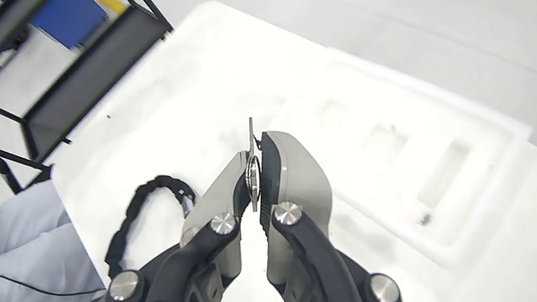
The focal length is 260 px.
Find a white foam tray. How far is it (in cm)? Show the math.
Position in the image: (416, 156)
Opposite edges: (301, 95), (493, 200)
Size in pixels = √((493 - 301)² + (200 - 95)²) = 219 px
True size ≈ 29.9 cm
Depth = focal length × true size / size in pixels = 260 × 29.9 / 219 = 35.5 cm
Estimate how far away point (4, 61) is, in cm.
246.8
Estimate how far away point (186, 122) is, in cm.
53.9
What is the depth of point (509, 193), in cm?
32.1
